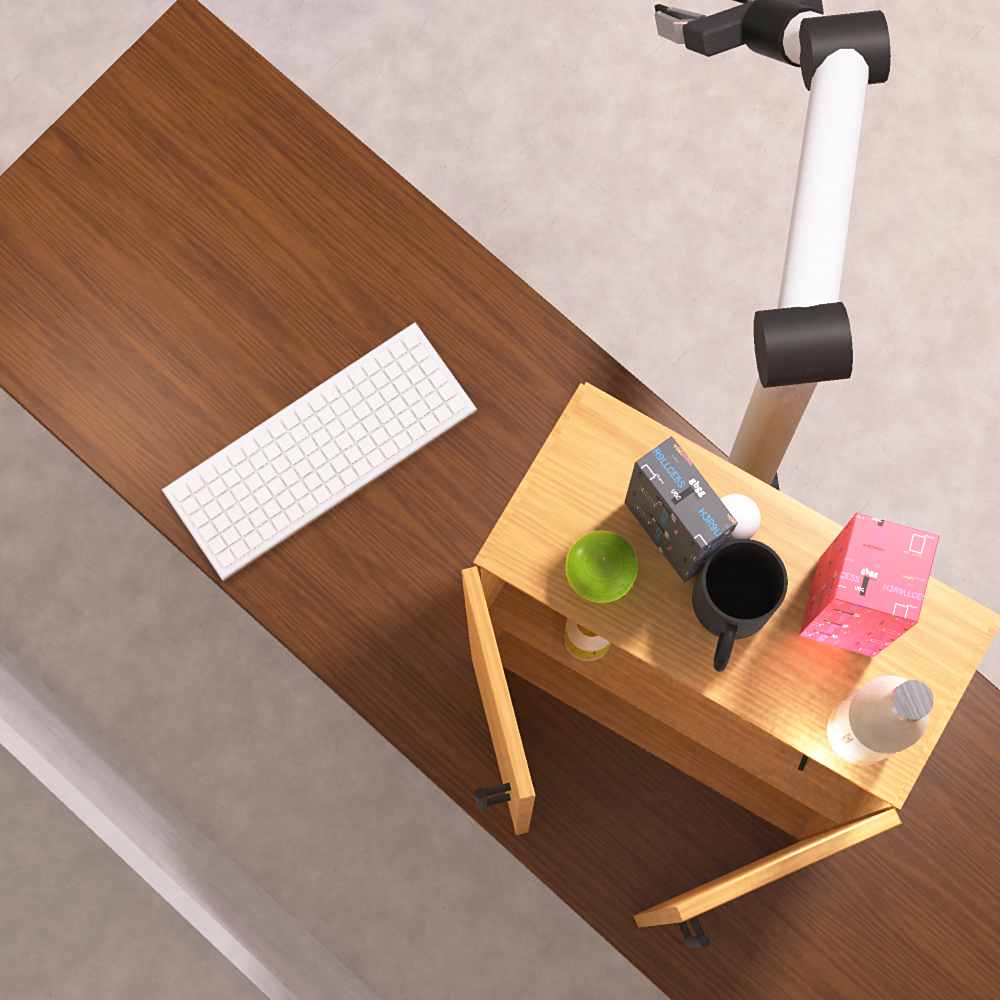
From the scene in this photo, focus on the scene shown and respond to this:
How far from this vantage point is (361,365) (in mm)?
2449

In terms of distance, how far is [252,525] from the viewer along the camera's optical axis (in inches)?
94.84

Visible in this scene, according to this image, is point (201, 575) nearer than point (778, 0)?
No

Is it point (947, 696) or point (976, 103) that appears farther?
point (976, 103)

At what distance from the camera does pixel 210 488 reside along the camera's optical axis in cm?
241.5

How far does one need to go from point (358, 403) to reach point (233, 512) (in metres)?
0.195

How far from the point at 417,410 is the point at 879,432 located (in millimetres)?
1153

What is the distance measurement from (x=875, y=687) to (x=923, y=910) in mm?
785

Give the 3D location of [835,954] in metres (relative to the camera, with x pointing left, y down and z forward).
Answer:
(-0.375, 0.509, 2.319)

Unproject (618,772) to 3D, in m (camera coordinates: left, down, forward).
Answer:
(-0.135, 0.311, 2.362)

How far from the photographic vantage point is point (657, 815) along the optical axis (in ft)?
7.715

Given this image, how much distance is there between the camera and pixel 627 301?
3390 millimetres

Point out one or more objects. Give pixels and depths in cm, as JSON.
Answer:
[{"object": "bottle", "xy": [880, 719], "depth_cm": 160.9}, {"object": "keyboard", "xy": [319, 451], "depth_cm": 242.4}]

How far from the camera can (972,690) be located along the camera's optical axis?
2.380m

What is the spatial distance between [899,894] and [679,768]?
0.283m

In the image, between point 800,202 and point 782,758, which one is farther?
point 782,758

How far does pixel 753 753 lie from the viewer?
206.8 cm

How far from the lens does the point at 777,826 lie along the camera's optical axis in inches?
92.18
